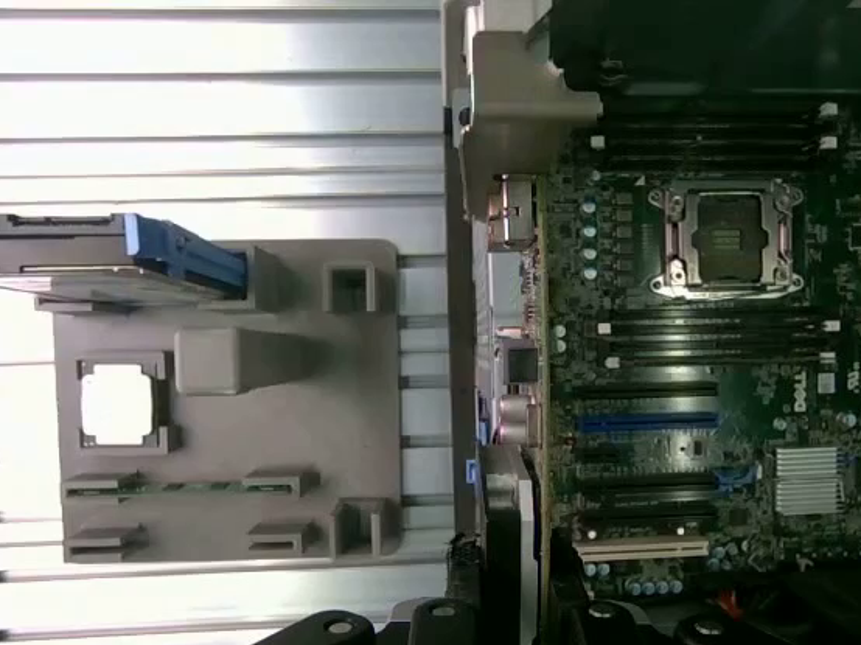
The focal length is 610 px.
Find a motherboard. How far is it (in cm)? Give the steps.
Pixel: (735, 263)
Opposite edges: (732, 117), (749, 571)
Span in pixels = √((749 - 732)² + (571 - 117)²) = 454 px
Actual span ≈ 29.7 cm
Distance = focal length × actual span / span in pixels = 610 × 29.7 / 454 = 39.9 cm
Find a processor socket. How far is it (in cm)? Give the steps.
Pixel: (728, 229)
Opposite edges: (664, 240), (791, 240)
Span in pixels = 791 - 664 = 127 px
Actual span ≈ 8.4 cm
Distance = focal length × actual span / span in pixels = 610 × 8.4 / 127 = 40.3 cm
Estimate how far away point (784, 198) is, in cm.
38.9
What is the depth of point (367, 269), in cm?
36.1
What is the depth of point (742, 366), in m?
0.400
